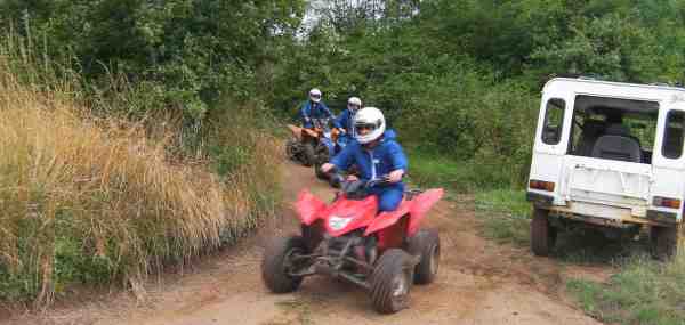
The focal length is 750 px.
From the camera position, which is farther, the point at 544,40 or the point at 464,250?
the point at 544,40

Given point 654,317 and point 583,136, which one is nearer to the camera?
point 654,317

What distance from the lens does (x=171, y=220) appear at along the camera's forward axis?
7.45 m

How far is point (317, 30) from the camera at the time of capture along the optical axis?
1041 centimetres

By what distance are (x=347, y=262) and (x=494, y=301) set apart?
1.46 meters

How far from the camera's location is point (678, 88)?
8117 millimetres

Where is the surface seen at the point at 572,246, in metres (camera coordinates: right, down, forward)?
(2.86, 1.05, 9.35)

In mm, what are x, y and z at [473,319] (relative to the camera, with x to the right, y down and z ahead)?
(1102, 1328, 6344)

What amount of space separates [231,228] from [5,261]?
2.74 m

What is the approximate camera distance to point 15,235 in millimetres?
6281

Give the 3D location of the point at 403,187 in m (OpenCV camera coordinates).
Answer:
(0.58, 0.24, 7.12)

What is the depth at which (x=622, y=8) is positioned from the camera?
62.3 ft

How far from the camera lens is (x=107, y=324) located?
20.4 feet

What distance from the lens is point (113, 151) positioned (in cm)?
731

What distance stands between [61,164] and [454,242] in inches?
194

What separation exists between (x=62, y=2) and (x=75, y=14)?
0.19 meters

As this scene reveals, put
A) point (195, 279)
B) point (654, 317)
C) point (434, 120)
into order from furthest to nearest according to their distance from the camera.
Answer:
point (434, 120), point (195, 279), point (654, 317)

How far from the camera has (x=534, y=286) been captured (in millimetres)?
7594

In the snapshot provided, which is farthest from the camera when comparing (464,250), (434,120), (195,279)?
(434,120)

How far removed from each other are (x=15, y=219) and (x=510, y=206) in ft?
25.0

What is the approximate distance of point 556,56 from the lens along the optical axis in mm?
17844

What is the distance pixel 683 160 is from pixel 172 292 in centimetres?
540

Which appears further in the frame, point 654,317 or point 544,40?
point 544,40
